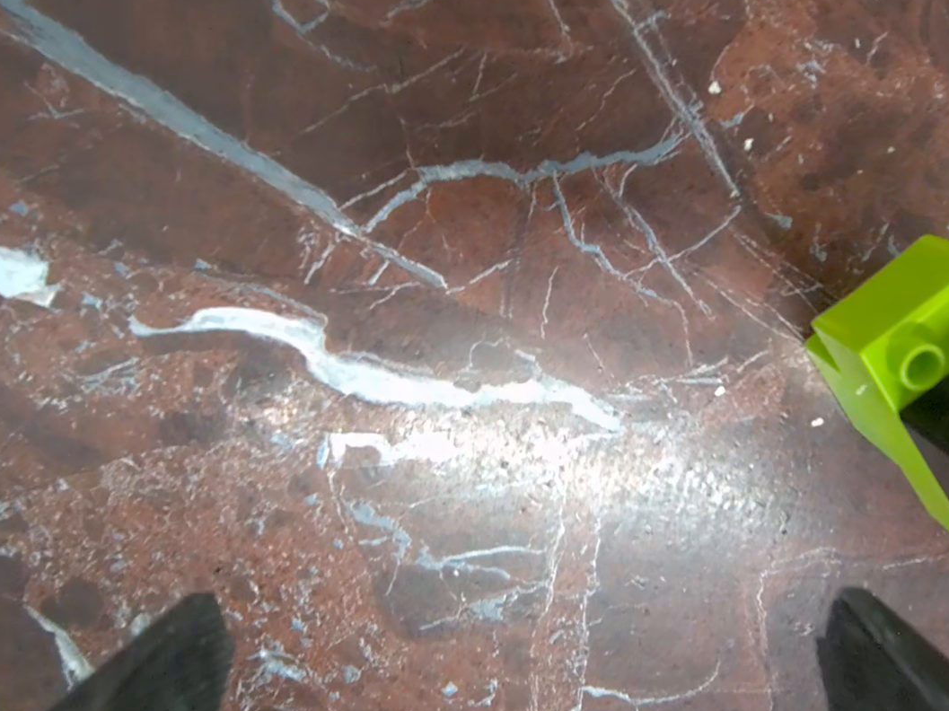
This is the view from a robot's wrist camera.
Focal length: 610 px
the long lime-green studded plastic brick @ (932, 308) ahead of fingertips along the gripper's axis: 0.04 m
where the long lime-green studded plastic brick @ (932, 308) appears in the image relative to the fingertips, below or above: Above
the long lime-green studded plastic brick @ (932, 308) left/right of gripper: Right
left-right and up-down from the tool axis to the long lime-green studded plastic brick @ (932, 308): Right: 0.08 m / up: 0.03 m
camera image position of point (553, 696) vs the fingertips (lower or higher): Lower
